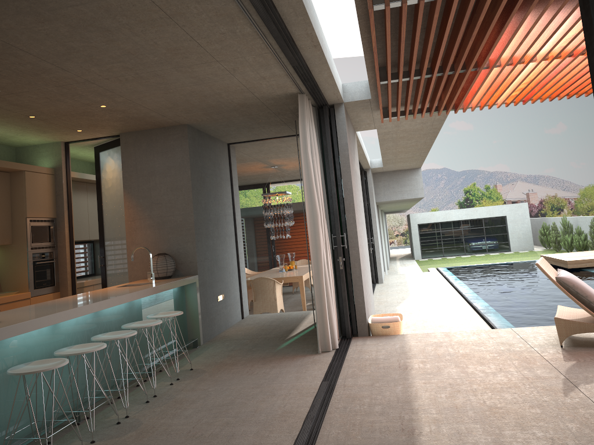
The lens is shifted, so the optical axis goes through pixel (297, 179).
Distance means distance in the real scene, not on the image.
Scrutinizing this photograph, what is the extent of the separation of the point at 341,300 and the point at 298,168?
696 cm

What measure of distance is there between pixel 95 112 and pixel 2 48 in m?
2.08

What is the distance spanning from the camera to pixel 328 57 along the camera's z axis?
5.07 metres

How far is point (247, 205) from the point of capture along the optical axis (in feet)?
52.8

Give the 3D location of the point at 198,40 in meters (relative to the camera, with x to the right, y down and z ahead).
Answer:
(-0.80, -1.12, 4.14)

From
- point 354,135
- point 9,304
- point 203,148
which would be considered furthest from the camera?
point 354,135

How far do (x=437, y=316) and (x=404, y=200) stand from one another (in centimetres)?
844

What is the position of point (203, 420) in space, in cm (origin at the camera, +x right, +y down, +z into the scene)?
(-70, 182, 386)

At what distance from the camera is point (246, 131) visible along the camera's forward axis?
7.92 meters

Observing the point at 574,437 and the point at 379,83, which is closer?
the point at 574,437

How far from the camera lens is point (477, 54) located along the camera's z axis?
456cm

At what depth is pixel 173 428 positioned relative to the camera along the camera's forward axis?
376cm

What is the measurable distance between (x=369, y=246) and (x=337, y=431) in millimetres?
11193

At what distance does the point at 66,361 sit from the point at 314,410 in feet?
5.93

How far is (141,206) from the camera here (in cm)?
704

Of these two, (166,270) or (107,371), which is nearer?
(107,371)

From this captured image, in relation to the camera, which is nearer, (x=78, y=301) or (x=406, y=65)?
(x=78, y=301)

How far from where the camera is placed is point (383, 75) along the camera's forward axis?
5.28 metres

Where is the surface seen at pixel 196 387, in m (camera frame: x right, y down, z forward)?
(-0.93, 1.93, 4.75)

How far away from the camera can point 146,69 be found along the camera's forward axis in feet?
15.4

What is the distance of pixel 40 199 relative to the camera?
22.9ft

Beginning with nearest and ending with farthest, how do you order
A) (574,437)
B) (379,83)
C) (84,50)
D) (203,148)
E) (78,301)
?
(574,437)
(84,50)
(78,301)
(379,83)
(203,148)

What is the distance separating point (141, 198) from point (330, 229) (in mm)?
2629
